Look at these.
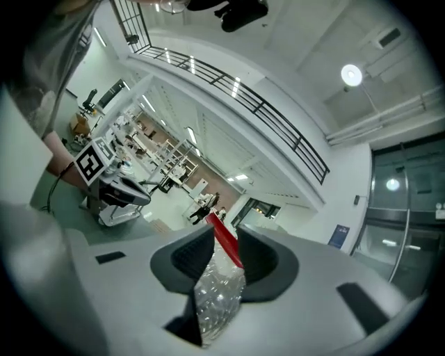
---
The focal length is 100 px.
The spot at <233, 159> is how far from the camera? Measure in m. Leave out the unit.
4.06
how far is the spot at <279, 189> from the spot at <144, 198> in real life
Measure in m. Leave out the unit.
3.81
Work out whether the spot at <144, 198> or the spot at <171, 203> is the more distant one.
spot at <171, 203>
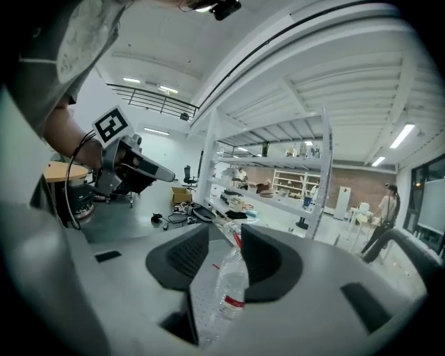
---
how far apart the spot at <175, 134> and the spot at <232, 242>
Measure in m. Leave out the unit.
5.64
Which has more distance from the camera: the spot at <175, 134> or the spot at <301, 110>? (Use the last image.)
spot at <175, 134>
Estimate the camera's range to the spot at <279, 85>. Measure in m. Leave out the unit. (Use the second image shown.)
1.41
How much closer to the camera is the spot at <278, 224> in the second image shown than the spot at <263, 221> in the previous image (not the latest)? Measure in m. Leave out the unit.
1.61
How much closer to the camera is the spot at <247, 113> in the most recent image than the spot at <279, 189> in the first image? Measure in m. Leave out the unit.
0.76
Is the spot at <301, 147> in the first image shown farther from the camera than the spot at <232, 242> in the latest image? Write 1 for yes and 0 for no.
1
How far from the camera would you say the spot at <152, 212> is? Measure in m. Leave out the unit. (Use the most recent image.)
1.60
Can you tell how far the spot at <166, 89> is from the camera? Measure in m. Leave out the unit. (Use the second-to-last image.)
2.60
